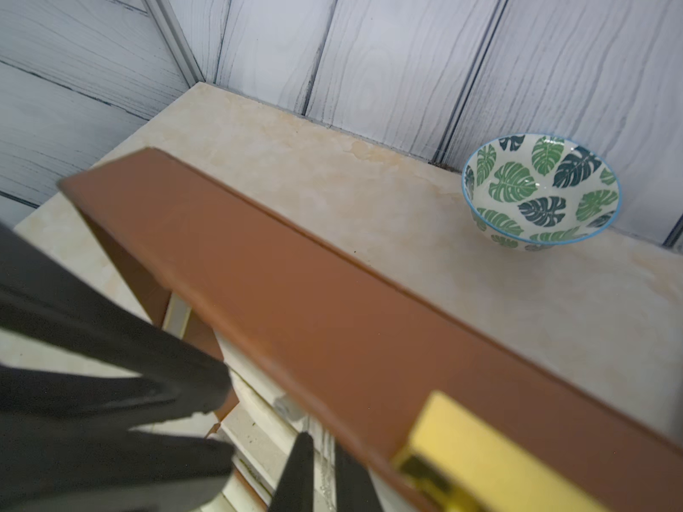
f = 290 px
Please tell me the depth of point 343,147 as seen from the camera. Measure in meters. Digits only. 0.397
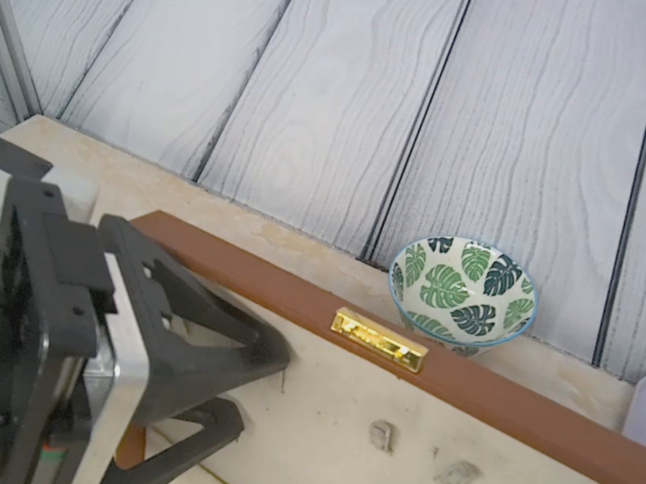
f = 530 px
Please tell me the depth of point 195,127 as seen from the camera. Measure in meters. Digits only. 0.614
